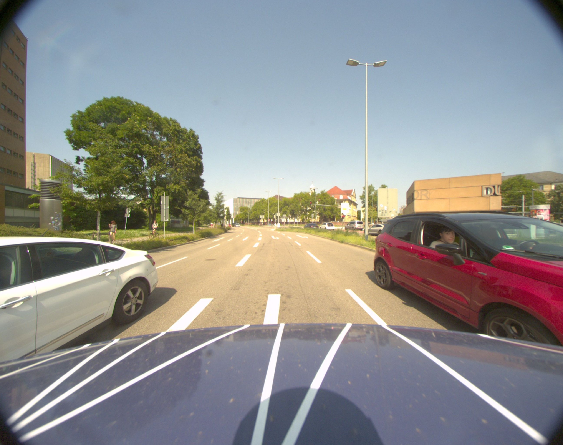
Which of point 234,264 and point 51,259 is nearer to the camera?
point 51,259

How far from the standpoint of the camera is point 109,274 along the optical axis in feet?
9.59

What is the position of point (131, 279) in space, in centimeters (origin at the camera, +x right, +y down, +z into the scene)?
(-247, 89, 322)

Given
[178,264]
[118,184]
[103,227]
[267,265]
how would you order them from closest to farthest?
[267,265] < [178,264] < [118,184] < [103,227]

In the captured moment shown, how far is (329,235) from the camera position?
1742cm

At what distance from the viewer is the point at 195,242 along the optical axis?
18.4 metres

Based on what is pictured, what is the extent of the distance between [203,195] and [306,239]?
22.2m

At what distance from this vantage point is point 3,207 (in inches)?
682

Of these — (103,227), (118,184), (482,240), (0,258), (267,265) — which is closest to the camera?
(0,258)

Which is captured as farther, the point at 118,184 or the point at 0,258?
the point at 118,184

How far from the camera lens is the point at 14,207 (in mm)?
18741

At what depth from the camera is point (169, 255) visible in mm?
11294

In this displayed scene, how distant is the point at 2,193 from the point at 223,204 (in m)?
21.1

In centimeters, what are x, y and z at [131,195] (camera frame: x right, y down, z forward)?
(-1964, -387, 2578)

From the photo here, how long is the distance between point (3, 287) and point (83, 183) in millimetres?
9772

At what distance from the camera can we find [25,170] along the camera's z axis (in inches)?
1517

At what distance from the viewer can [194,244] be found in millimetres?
17006

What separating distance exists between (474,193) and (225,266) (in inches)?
1330

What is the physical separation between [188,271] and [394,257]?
6571 millimetres

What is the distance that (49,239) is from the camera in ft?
39.1

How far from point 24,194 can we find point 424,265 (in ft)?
107

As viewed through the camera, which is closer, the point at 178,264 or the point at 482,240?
the point at 482,240

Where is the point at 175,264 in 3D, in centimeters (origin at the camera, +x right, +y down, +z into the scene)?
(-470, 172, 865)
